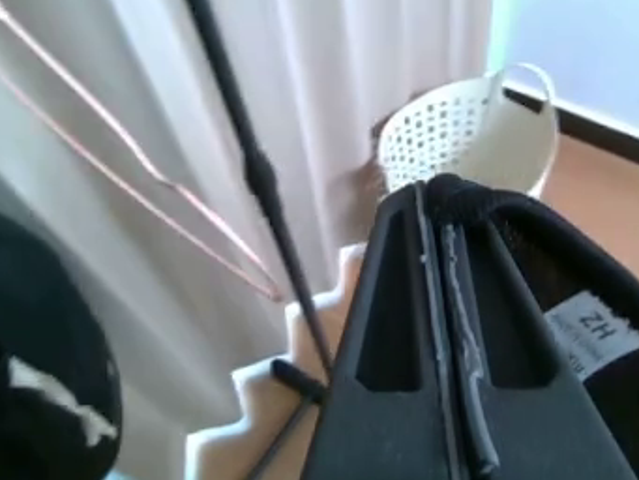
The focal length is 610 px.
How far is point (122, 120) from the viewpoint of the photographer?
2.610 feet

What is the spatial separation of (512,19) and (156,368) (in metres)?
1.214

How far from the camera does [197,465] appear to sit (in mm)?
1341

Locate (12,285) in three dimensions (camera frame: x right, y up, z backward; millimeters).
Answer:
(-304, -45, -647)

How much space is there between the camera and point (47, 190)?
736 mm

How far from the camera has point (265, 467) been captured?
131.2 centimetres

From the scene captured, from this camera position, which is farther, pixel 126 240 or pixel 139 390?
pixel 139 390

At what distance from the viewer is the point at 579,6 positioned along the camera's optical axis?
139.9 cm

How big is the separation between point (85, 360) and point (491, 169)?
3.784ft

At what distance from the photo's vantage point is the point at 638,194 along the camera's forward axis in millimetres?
1494

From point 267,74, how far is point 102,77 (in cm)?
28.6

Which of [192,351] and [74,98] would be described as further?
[192,351]

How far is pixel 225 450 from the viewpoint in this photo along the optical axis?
1350 mm

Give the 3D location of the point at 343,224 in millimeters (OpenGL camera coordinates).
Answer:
(65, 40, -1462)

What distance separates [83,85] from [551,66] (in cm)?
125.6

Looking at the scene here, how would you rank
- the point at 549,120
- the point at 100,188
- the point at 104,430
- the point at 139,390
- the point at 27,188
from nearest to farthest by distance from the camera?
the point at 104,430, the point at 27,188, the point at 100,188, the point at 139,390, the point at 549,120

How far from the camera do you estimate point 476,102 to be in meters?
1.454

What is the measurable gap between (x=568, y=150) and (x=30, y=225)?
1365 mm

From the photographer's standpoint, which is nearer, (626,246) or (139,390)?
(139,390)

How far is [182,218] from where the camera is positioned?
974 millimetres

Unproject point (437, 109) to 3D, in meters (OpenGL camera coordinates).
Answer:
(0.293, 0.320, -1.465)

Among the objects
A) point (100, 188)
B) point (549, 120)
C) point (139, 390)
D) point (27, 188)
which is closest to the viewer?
point (27, 188)

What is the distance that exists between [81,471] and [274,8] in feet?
2.103
